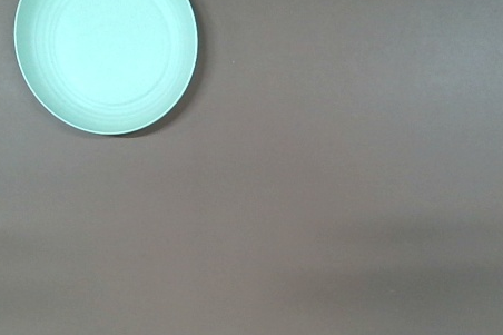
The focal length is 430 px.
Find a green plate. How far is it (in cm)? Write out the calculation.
Position in the image: (106, 37)
Opposite edges: (15, 37), (196, 37)
Size in pixels = 196 - 15 = 181 px
True size ≈ 22.5 cm
Distance = focal length * true size / size in pixels = 430 * 22.5 / 181 = 53.5 cm
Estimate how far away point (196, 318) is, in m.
0.619
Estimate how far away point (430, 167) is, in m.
0.573
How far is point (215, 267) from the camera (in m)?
0.604
